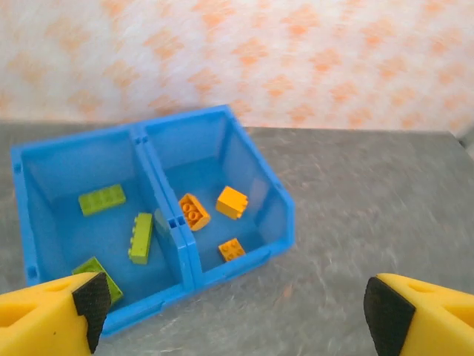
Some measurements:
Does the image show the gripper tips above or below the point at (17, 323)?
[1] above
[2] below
1
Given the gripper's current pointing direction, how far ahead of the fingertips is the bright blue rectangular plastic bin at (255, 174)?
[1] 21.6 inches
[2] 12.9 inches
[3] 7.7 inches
2
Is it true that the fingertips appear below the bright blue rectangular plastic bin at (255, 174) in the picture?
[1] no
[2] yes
2
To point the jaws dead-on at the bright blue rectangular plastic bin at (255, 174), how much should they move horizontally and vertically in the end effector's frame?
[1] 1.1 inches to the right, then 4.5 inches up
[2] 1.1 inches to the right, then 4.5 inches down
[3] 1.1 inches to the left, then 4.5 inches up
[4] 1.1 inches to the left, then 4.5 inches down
2
